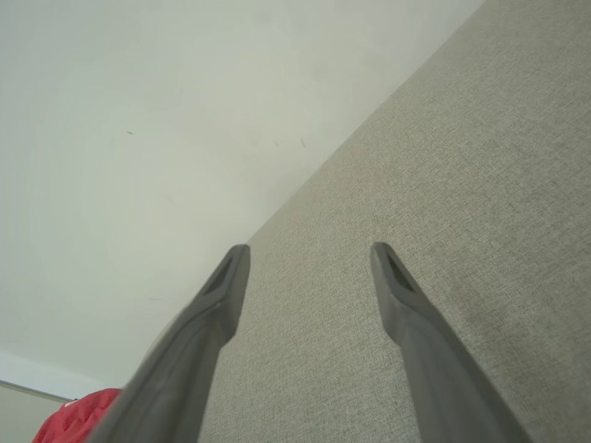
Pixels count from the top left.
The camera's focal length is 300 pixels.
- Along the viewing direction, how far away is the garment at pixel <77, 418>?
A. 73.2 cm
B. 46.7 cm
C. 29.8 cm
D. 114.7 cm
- B.
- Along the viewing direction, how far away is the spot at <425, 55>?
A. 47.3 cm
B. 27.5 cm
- A.
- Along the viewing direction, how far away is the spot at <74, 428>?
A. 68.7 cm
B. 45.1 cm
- B.
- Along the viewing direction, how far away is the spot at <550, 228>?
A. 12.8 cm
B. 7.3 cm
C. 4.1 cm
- A.
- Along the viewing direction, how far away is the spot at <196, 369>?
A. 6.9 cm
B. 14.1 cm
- A.
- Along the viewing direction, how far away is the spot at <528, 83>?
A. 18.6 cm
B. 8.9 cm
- A.
